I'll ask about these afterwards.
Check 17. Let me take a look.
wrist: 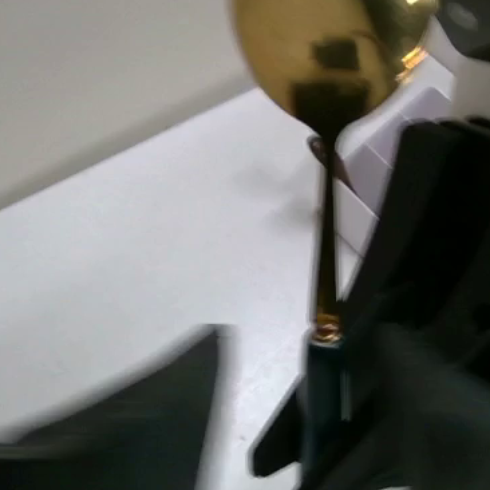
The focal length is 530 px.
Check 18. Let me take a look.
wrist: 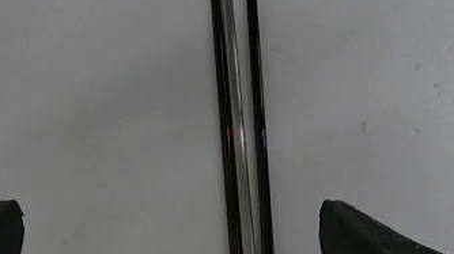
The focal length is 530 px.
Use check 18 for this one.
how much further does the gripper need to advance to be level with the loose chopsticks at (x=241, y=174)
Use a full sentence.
Along the gripper's pointing direction, the loose chopsticks at (x=241, y=174) lies ahead of the fingertips by 5cm.

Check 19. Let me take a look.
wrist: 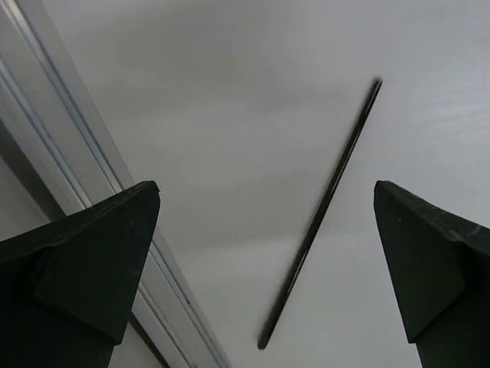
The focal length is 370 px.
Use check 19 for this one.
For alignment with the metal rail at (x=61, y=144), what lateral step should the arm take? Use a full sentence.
The off-center distance of the metal rail at (x=61, y=144) from the gripper centerline is 14cm left.

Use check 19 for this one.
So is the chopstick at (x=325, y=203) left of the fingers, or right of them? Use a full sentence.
Horizontally, the chopstick at (x=325, y=203) is offset from the gripper to the right.

